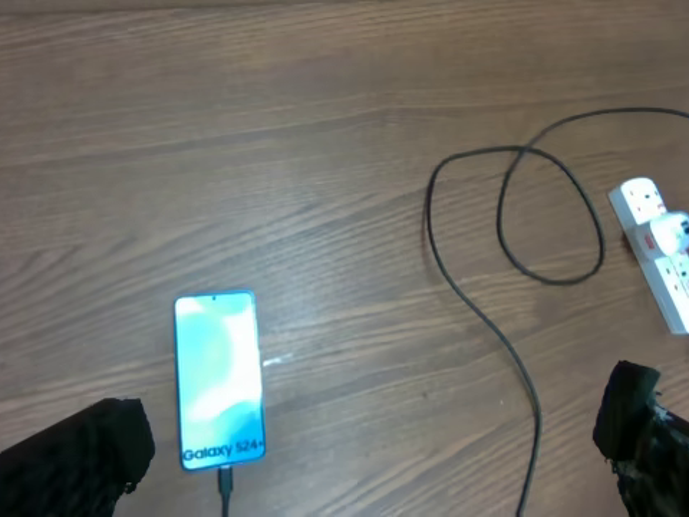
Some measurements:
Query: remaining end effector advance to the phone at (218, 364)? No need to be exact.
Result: 28 centimeters.
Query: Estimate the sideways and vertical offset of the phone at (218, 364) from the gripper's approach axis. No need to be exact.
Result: Left 13 centimeters and down 21 centimeters.
